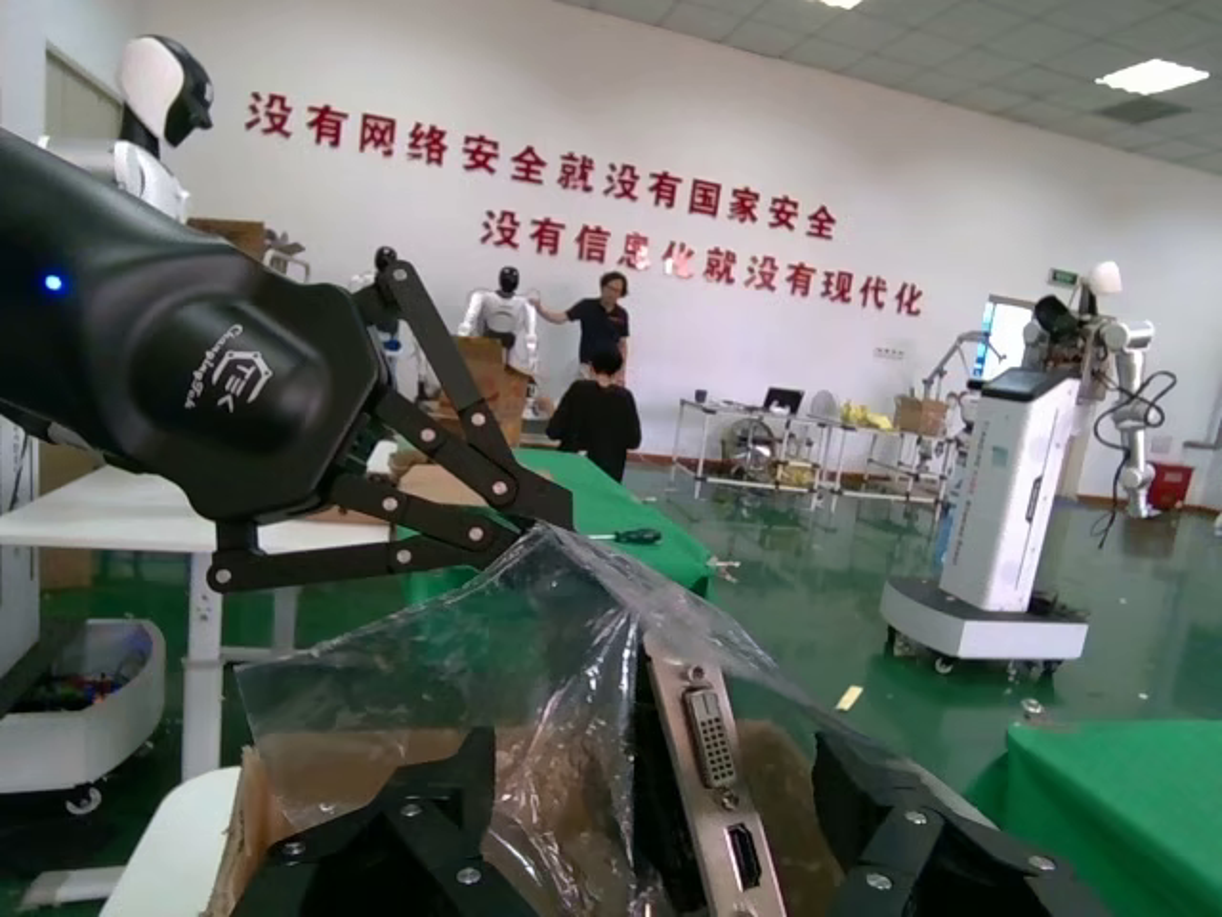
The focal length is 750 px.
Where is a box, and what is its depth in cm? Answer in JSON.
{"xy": [919, 415], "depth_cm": 551.6}
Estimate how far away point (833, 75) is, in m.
5.716
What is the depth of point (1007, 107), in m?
5.794
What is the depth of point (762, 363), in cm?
604.1
